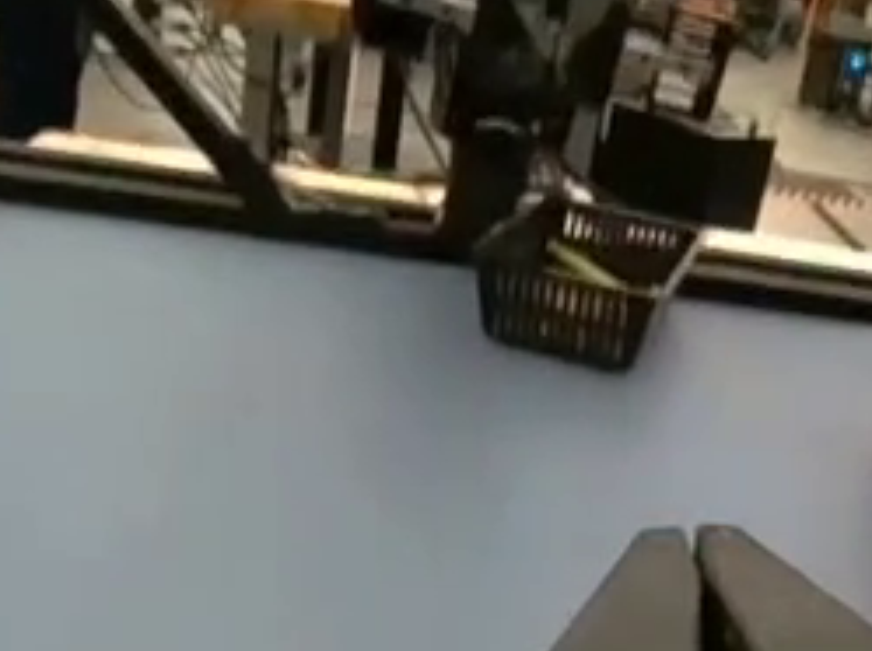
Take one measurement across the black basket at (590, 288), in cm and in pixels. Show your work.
Physical span ~ 10.9 cm
Opposite edges: (480, 240), (660, 308)
Span in the image = sqrt((660 - 480)**2 + (308 - 240)**2) = 192 px
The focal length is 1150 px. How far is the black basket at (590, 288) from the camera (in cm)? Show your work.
Depth = focal length * physical span / span in the image = 1150 * 10.9 / 192 = 65.3 cm
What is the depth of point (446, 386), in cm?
55.4
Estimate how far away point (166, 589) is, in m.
0.37
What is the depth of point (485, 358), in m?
0.60
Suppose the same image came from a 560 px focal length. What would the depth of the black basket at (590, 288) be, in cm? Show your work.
Depth = focal length * physical span / span in the image = 560 * 10.9 / 192 = 31.8 cm
